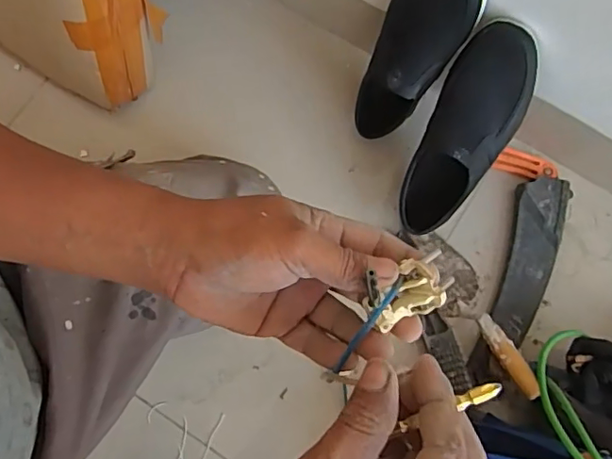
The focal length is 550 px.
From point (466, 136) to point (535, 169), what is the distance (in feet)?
0.607

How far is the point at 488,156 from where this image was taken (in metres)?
0.634

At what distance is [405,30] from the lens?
1.977 feet

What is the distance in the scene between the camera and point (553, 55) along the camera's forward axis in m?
0.603

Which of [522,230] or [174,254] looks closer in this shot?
[174,254]

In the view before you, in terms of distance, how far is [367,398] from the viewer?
24.9 centimetres

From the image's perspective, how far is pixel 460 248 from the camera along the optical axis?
0.757 metres

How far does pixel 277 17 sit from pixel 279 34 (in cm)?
2.5

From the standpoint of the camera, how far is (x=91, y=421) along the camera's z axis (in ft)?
1.415

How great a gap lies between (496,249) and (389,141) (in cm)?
20.4

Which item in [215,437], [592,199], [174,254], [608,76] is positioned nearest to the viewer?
[174,254]

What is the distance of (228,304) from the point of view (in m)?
0.307

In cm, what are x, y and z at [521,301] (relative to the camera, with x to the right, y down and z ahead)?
(27.2, 9.1, 71.0)

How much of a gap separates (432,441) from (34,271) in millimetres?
324

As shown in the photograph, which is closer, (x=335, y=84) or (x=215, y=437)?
(x=215, y=437)

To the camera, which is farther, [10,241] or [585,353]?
[585,353]

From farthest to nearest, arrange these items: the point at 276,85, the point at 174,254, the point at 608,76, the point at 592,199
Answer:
1. the point at 276,85
2. the point at 592,199
3. the point at 608,76
4. the point at 174,254

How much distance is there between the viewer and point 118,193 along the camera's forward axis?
300mm

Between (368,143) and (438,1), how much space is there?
0.246m

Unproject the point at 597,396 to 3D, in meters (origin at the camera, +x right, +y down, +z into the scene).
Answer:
(0.314, 0.180, 0.609)

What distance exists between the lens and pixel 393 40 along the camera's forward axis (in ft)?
2.011

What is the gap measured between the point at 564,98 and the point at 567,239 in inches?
7.73

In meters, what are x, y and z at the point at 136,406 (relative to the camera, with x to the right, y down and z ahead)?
(-0.213, 0.223, 0.687)
